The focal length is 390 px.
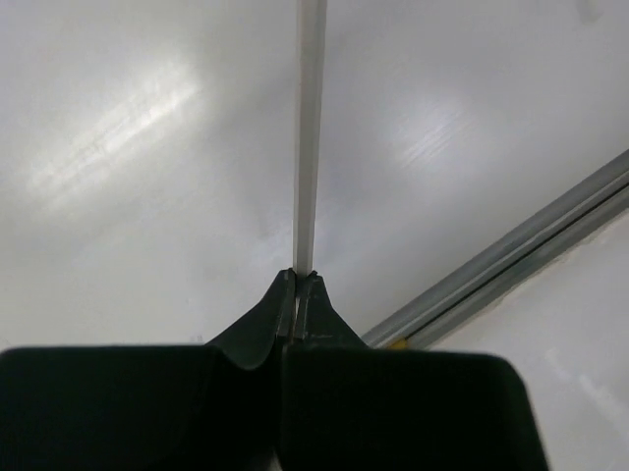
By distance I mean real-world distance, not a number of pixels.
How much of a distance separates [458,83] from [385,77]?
0.048m

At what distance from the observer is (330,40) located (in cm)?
21.0

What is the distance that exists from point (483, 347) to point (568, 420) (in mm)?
174

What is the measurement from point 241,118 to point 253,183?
3.9 centimetres

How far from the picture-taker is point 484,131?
25.2 cm

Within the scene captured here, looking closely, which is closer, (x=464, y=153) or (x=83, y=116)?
(x=83, y=116)

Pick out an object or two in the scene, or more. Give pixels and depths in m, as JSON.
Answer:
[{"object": "chopstick", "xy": [307, 137], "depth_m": 0.228}]

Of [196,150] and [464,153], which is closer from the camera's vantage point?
[196,150]

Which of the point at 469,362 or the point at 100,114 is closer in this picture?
the point at 469,362

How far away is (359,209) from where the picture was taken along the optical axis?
0.255m

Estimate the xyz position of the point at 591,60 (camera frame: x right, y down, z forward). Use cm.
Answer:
(17.9, -11.6, 24.7)

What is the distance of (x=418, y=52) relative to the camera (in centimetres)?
22.3

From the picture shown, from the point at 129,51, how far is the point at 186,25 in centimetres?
3.2

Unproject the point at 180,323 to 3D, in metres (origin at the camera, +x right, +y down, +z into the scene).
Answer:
(-0.091, 0.057, 0.261)

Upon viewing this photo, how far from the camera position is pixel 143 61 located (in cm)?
19.5

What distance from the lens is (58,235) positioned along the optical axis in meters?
0.220

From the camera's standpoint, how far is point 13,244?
0.217m

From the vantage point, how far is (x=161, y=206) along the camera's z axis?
8.92 inches
